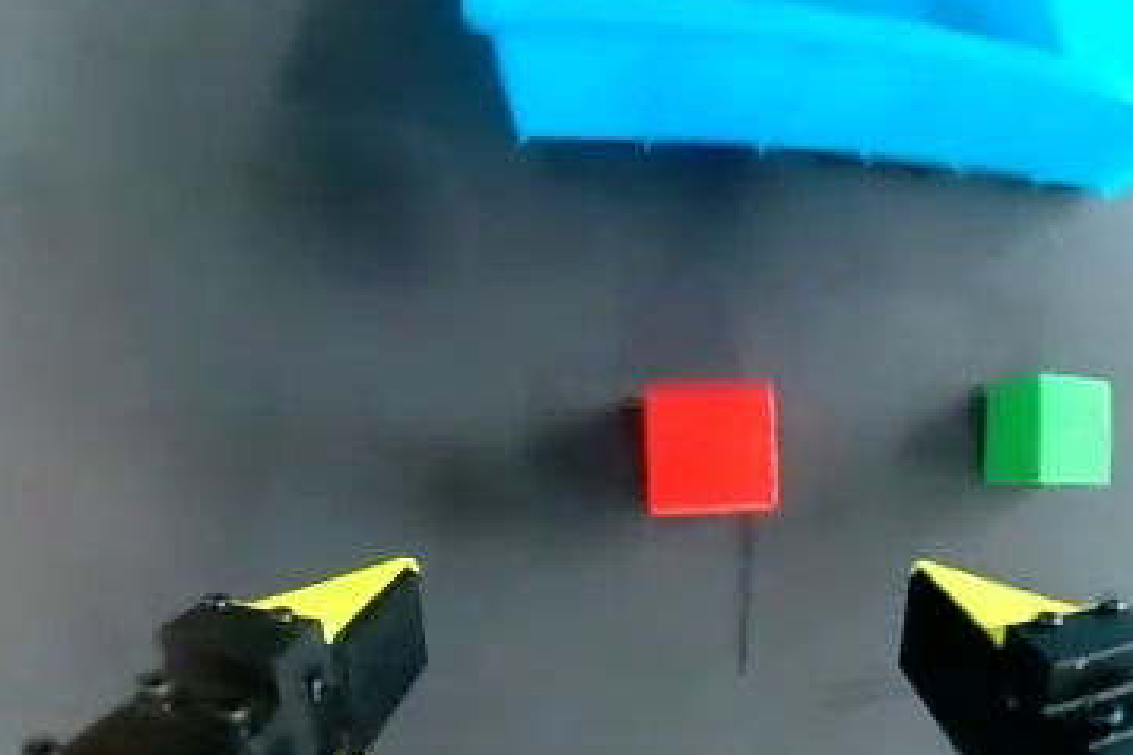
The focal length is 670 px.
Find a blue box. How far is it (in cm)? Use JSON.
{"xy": [633, 87], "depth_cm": 16.2}
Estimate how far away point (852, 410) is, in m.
0.185
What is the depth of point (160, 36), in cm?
19.3
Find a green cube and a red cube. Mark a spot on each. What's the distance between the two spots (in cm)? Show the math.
Green cube: at (1045, 429), depth ≈ 15.9 cm
Red cube: at (709, 448), depth ≈ 15.1 cm
Offset in the image plane ≈ 9.3 cm
Depth offset = 15.9 − 15.1 = 0.8 cm
Straight-line distance = √(offset in the image plane² + depth offset²) = √(9.3² + 0.8²) = 9.3 cm
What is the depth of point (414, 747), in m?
0.154
